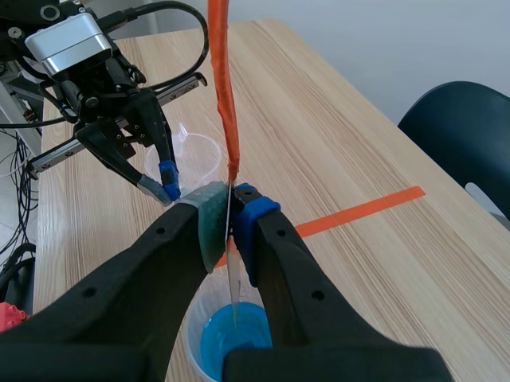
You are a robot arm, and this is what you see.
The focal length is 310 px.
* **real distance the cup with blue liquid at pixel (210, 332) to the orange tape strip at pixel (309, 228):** 18 cm
